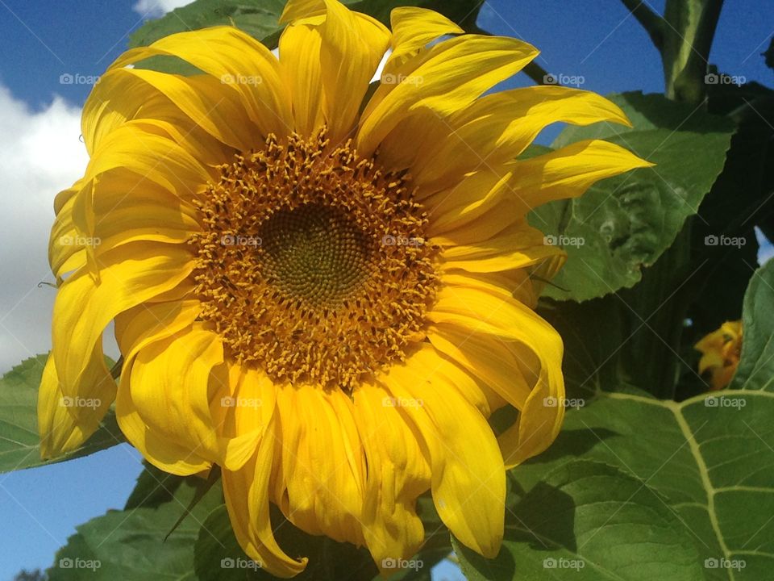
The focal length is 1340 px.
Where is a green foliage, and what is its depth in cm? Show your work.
Position in the image: (635, 194)
Edge pixels: (558, 298), (697, 112)
Size in the image = sqrt((697 - 558)**2 + (298 - 112)**2) = 232 px
Real size ~ 10.4 cm
Depth = focal length * real size / size in the image = 1340 * 10.4 / 232 = 60.1 cm
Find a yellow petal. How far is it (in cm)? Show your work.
Position in the image: (506, 129)
Edge pixels: (411, 169), (603, 97)
Size in the image = sqrt((603 - 411)**2 + (169 - 97)**2) = 205 px
Real size ~ 8.4 cm
Depth = focal length * real size / size in the image = 1340 * 8.4 / 205 = 54.9 cm
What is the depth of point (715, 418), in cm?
61.4
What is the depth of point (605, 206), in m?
0.605
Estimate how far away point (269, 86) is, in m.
0.560
